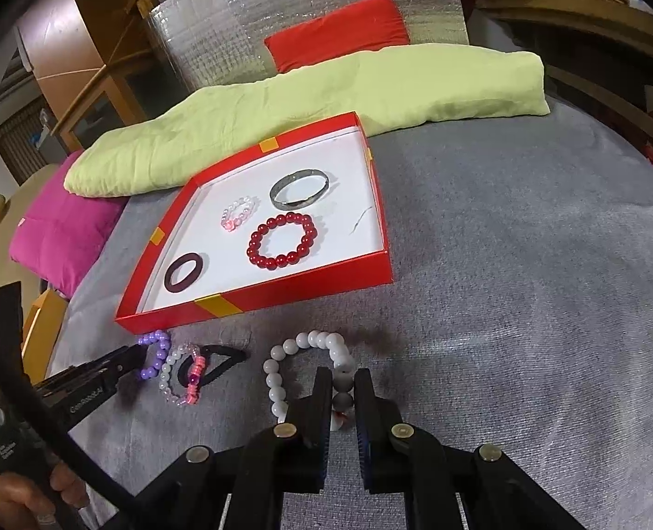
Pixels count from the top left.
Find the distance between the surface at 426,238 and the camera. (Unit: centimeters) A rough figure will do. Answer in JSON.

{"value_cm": 20}

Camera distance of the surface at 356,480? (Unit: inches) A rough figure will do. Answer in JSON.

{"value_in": 4}

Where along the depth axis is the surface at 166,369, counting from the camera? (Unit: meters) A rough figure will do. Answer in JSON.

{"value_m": 0.19}

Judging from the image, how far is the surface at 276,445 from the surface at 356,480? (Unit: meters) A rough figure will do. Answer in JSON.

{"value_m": 0.07}

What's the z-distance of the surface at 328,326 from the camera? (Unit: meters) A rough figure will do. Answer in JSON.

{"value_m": 0.17}

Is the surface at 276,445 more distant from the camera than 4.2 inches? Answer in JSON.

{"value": false}

